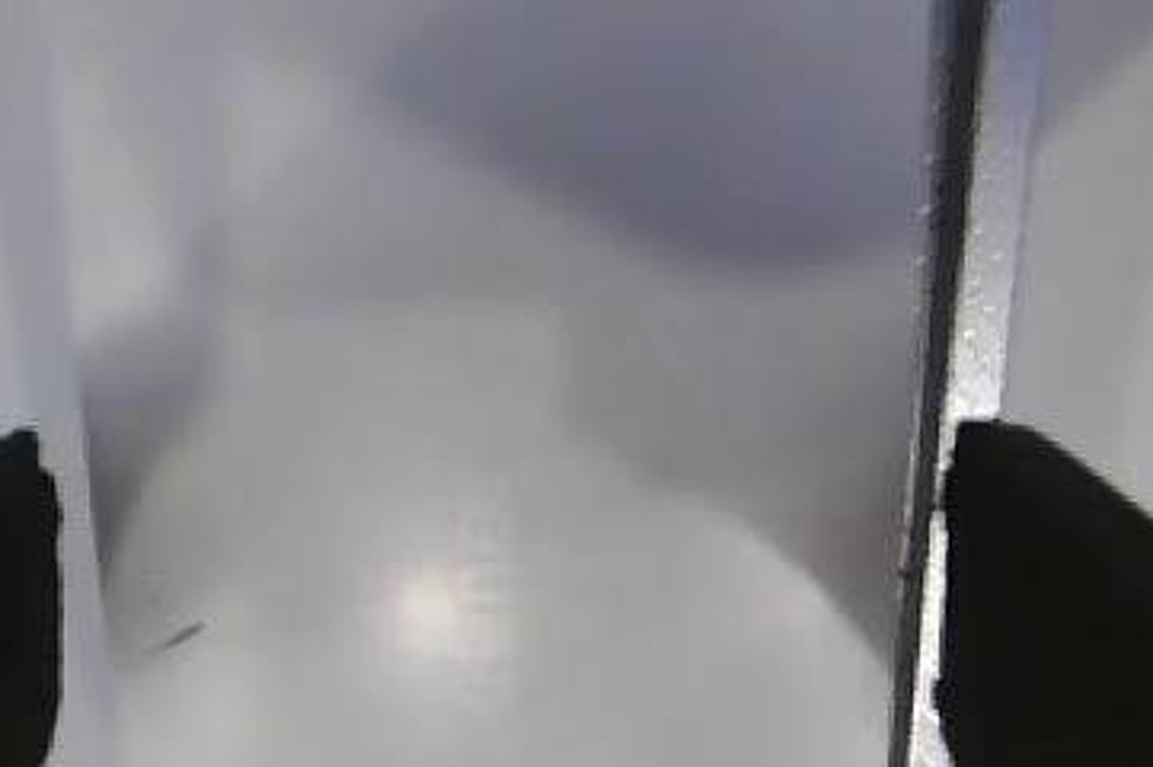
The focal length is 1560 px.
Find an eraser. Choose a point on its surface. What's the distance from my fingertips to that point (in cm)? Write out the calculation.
Where the fingertips would meet: pixel (490, 526), depth ≈ 12.1 cm
Eraser: pixel (483, 292), depth ≈ 11.9 cm
Forward = object depth - fingertip depth = 11.9 - 12.1 = -0.2 cm
Right of the fingertips ≈ 0.0 cm
Down from the fingertips ≈ -1.8 cm
Straight-line distance = sqrt(forward^2 + right^2 + down^2) = sqrt((-0.2)^2 + 0.0^2 + (-1.8)^2) = 1.8 cm
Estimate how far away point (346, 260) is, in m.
0.12
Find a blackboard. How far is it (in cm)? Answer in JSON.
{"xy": [499, 225], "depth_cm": 11.7}
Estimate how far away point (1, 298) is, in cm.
15.6
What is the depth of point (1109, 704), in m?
0.09
